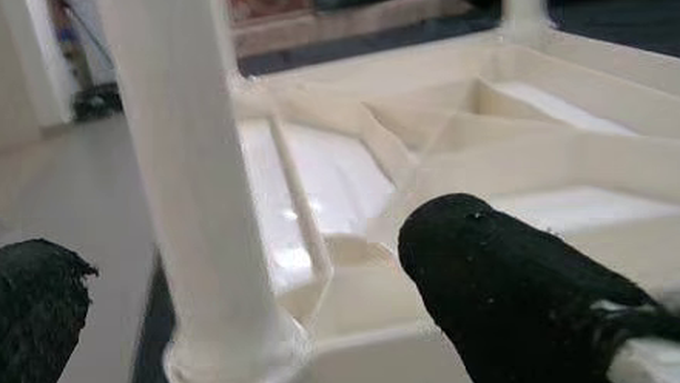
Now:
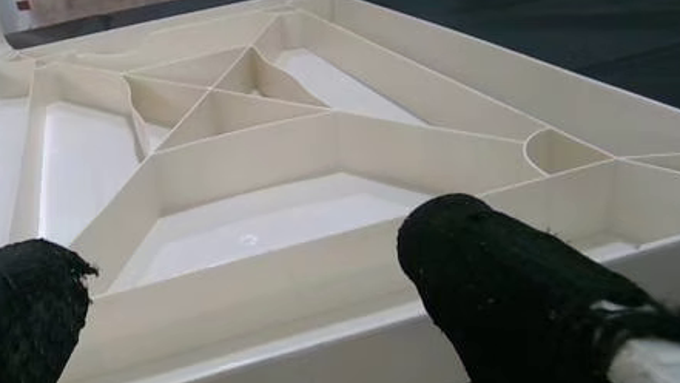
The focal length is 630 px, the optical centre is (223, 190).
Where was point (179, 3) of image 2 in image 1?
[352, 41]
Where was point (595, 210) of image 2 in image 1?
out of view
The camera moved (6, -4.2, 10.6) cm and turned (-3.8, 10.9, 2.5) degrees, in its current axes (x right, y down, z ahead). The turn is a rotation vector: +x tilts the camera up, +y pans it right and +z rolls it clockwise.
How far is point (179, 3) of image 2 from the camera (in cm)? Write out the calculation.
Match in image 1: (352, 41)
Lens distortion: small
Corrected for the turn = (352, 41) rotated by (3.8, -10.9, -2.5) degrees = (224, -4)
Disparity in x = 224 − 179 = 45 px
Pixels from centre = 224 − 223 = 1 px
Depth = (focal length × move right − pixels from centre × move ahead) ÷ disparity = (630 × 6 − 1 × 10.6) ÷ 45 = (3780 − 10.6) ÷ 45 = 3769.4 ÷ 45 = 83.8 cm
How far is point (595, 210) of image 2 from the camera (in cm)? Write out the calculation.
Match in image 1: out of view, so can't triangulate
Estimated depth ≈ 20.0 cm
